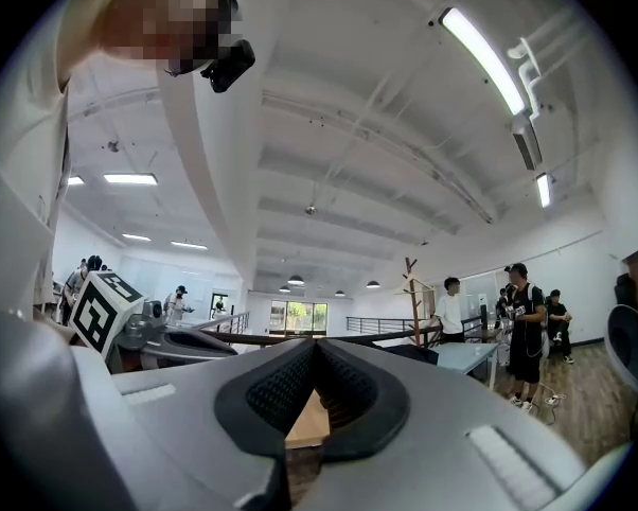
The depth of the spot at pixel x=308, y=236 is 5.41 meters.
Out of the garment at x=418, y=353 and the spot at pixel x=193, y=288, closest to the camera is the garment at x=418, y=353.
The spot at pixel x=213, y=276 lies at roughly 5.24 meters from the camera.
